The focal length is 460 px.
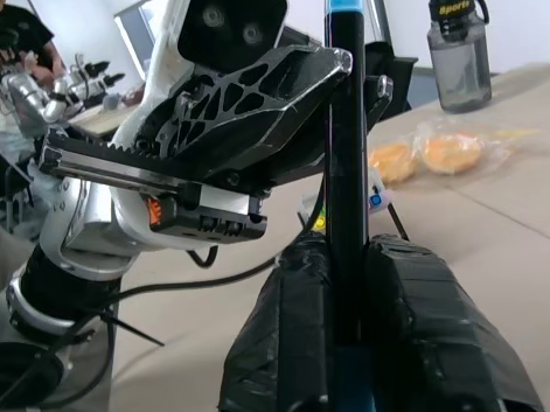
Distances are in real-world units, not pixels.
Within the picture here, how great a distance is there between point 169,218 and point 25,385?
0.707 feet

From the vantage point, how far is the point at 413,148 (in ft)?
1.737

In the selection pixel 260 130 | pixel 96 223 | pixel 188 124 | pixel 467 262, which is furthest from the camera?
pixel 467 262

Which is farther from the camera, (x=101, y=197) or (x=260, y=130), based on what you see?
(x=101, y=197)

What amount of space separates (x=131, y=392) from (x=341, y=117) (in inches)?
13.31

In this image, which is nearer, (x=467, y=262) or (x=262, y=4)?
(x=262, y=4)

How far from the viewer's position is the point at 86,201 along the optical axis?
0.250 metres

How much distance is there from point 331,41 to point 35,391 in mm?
299

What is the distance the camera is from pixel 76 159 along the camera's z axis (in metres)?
0.132

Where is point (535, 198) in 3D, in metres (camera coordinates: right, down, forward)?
(0.237, -0.006, 0.407)

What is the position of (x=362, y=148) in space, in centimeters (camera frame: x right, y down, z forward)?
(1.8, -1.2, 9.4)

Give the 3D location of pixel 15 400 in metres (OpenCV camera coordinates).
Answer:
(-0.161, 0.121, 0.293)

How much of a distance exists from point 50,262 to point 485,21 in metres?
0.637

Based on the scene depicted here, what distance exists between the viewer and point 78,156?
0.132m

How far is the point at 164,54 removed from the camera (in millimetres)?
181

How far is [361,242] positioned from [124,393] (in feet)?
1.104

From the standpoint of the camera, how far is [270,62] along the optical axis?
0.367 ft

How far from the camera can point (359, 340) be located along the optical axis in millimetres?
81

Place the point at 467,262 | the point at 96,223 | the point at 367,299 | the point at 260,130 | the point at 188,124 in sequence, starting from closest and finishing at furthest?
the point at 367,299 → the point at 260,130 → the point at 188,124 → the point at 96,223 → the point at 467,262

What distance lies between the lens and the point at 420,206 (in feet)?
1.533

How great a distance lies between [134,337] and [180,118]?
0.318 m

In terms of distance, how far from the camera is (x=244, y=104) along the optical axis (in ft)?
0.408

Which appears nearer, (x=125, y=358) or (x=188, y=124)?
(x=188, y=124)
